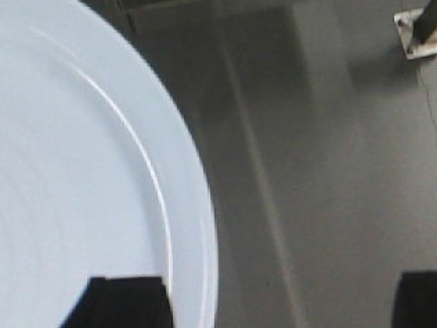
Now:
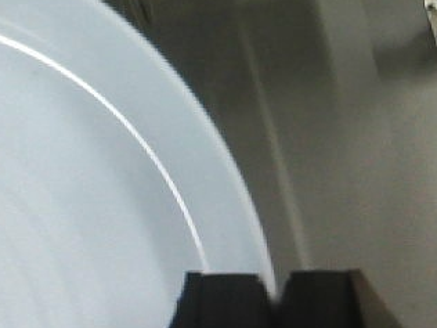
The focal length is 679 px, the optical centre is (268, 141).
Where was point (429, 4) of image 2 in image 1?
[398, 20]
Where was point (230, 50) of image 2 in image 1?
[213, 62]
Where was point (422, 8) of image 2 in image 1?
[392, 24]
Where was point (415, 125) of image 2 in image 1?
[388, 132]
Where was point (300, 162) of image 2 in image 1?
[281, 168]
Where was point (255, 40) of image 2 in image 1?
[237, 53]
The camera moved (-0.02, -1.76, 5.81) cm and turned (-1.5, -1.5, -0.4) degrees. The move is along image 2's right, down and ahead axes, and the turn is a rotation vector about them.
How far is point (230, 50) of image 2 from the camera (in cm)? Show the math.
Match in image 1: (213, 62)
Lens distortion: small
Corrected for the turn = (213, 62) rotated by (1.5, 1.5, 0.4) degrees = (231, 44)
Disparity in y = 44 - 50 = -6 px, too small to triangulate
Depth by eye ~ 104.9 cm
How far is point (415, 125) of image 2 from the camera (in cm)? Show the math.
Match in image 1: (388, 132)
Lens distortion: small
Corrected for the turn = (388, 132) rotated by (1.5, 1.5, 0.4) degrees = (407, 115)
Disparity in y = 115 - 125 = -10 px
Pixels from centre = 115 - 141 = -26 px
Depth = (focal length * move down - pixels from centre * move ahead) / disparity = (679 * (-1.76) - (-26) * 5.81) / (-10) = (-1195.04 - (-151.06)) / (-10) = -1043.98 / (-10) = 104.4 cm
